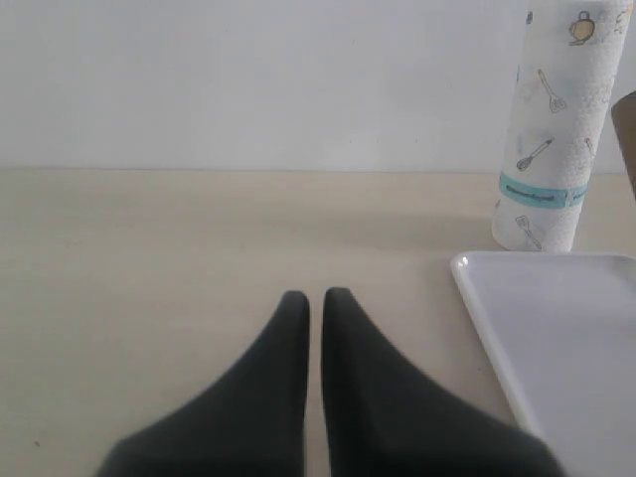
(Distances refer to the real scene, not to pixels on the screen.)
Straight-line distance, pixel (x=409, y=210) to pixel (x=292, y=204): 5.7 in.
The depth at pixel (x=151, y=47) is 24.5 in.
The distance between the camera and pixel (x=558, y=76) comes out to 16.6 in.
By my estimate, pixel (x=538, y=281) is 18.3 in from the camera.
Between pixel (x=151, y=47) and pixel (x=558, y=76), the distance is 18.5 in.
